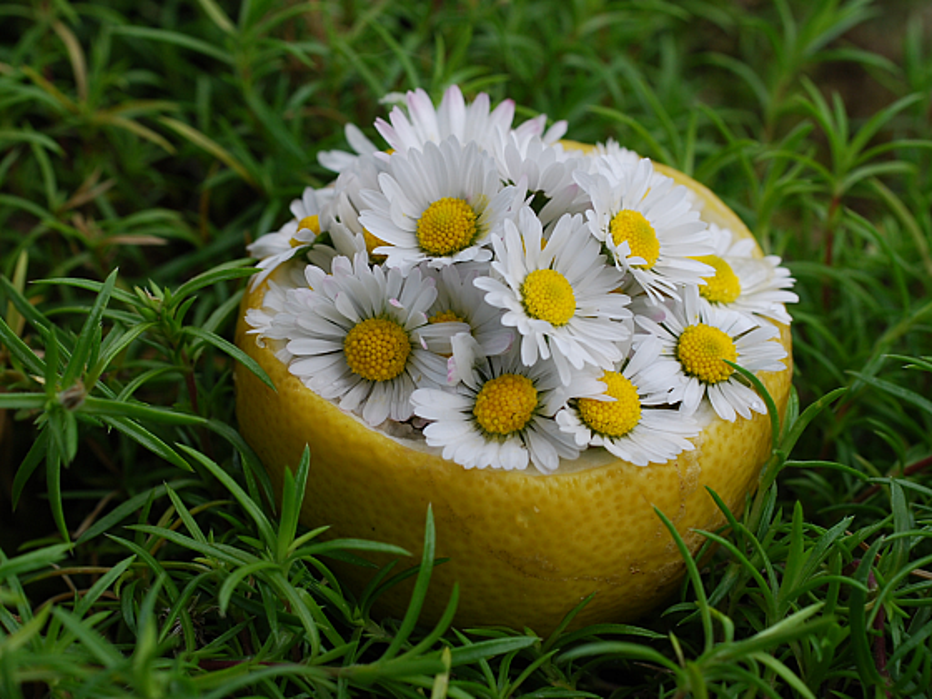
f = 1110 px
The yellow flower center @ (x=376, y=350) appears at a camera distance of 142 millimetres.
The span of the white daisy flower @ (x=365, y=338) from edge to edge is 23 millimetres.
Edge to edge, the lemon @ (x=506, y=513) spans 61 millimetres.
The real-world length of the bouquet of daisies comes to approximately 70 millimetres.
